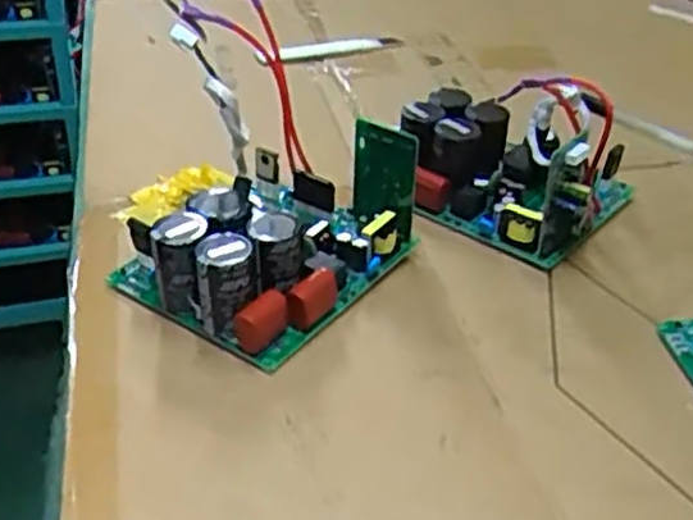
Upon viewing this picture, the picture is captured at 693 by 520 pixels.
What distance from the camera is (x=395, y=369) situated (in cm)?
43.3

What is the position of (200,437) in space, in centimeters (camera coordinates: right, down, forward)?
(-6.7, 8.1, 39.2)

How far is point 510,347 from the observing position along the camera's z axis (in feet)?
1.482

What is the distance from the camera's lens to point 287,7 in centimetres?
89.1

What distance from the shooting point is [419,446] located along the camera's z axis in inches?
15.44

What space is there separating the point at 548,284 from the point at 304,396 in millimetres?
174

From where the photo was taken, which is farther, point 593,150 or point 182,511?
point 593,150

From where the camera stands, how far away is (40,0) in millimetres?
1173

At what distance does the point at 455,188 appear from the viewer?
0.538 meters

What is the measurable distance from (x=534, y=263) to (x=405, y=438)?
0.170m

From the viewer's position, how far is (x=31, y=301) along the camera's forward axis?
1317 mm

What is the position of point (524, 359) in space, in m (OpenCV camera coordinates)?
(0.092, 0.051, 0.444)

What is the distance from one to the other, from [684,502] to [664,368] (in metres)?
0.090

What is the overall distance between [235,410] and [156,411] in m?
0.037

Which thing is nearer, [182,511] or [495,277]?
[182,511]

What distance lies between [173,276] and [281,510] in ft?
0.453

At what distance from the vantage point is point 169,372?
427 millimetres

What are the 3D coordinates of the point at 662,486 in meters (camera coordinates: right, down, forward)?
(0.140, 0.100, 0.383)

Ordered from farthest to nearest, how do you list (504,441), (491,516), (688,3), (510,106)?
(688,3), (510,106), (504,441), (491,516)

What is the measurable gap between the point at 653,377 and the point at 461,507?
14.3 cm

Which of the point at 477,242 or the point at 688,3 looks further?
the point at 688,3

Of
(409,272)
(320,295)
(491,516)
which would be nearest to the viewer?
(491,516)

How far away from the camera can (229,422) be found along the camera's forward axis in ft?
1.312
